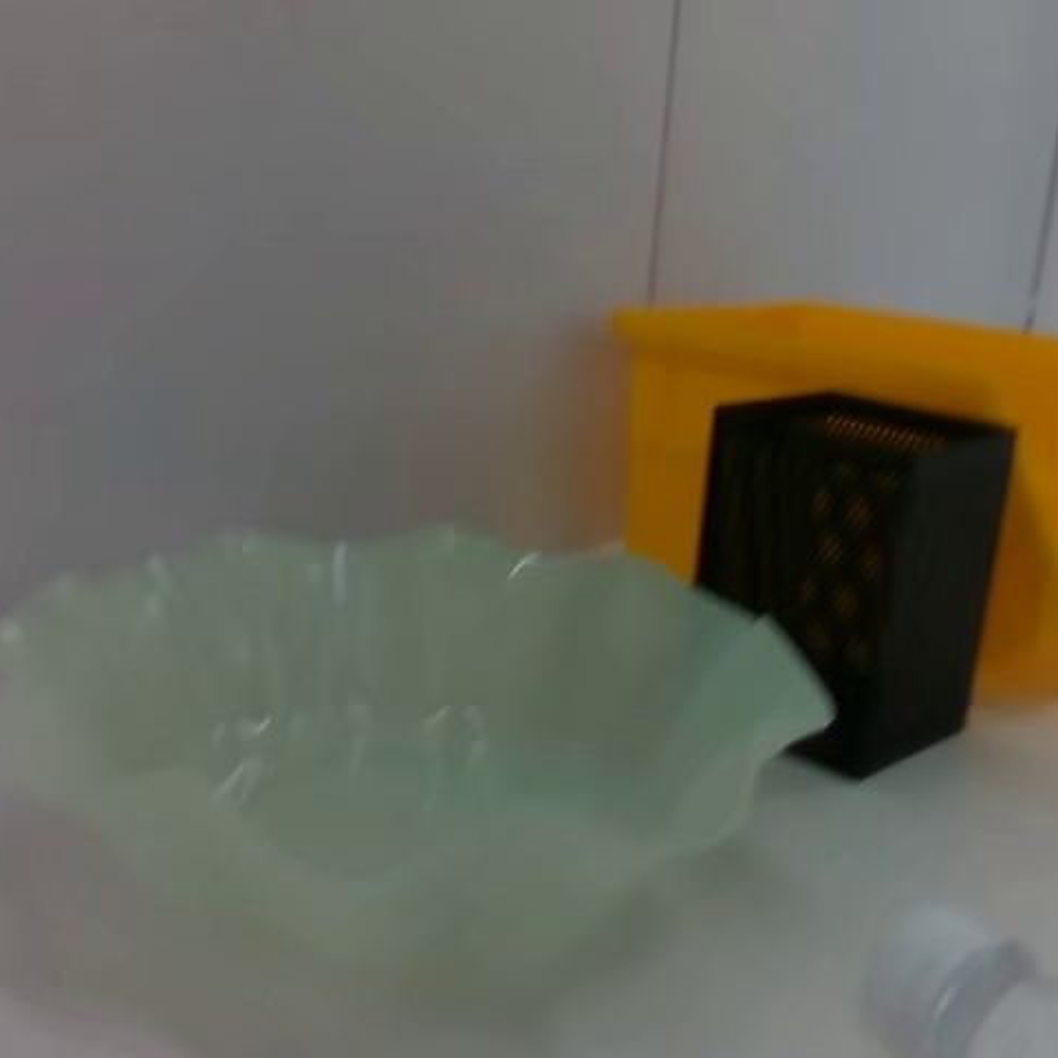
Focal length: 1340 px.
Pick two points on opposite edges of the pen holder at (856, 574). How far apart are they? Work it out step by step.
Actual size ≈ 13.0 cm
Opposite edges: (806, 758), (870, 400)
Apparent size = √((870 - 806)² + (758 - 400)²) = 364 px
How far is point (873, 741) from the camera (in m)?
0.426
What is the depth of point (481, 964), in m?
0.321
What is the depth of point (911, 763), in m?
0.446
